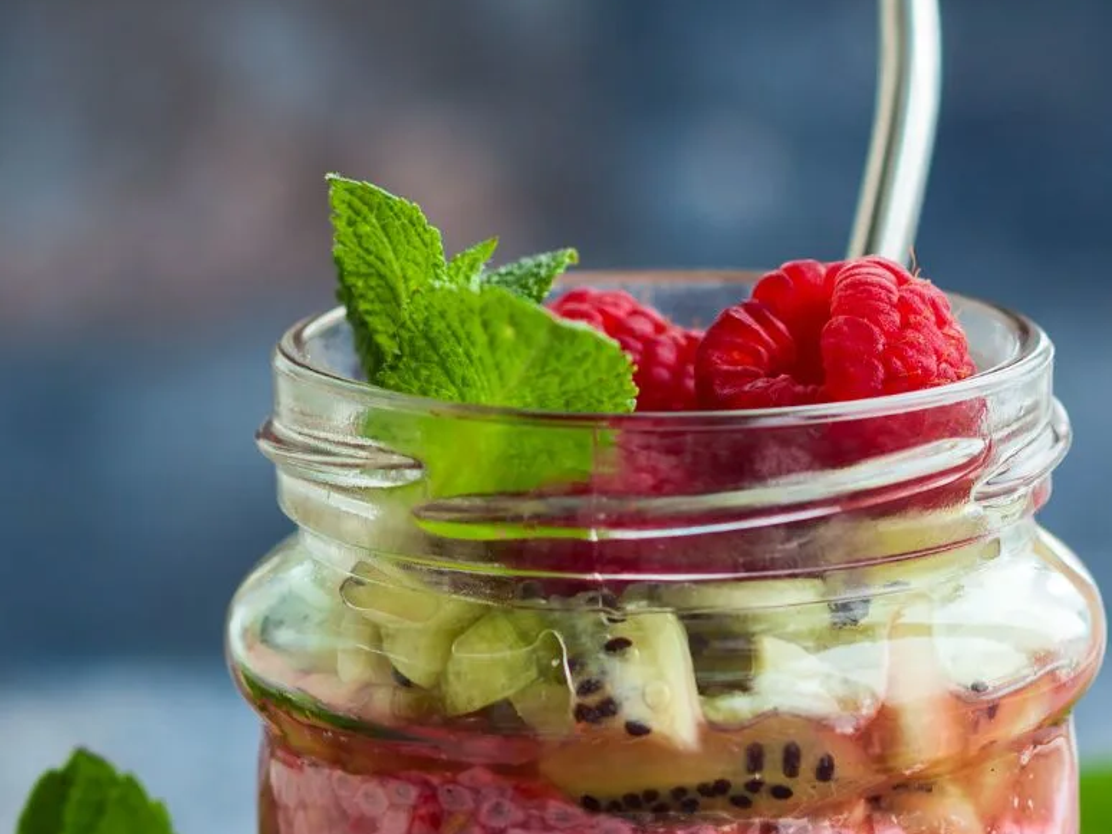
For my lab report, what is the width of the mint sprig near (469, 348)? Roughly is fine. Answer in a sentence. The real-world width of the mint sprig near (469, 348) is close to 2 cm.
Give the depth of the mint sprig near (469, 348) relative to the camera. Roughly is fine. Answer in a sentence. Looking through the camera, the mint sprig near (469, 348) is about 36 cm away.
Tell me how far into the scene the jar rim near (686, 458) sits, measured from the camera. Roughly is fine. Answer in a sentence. In this image, the depth of the jar rim near (686, 458) is roughly 36 cm.
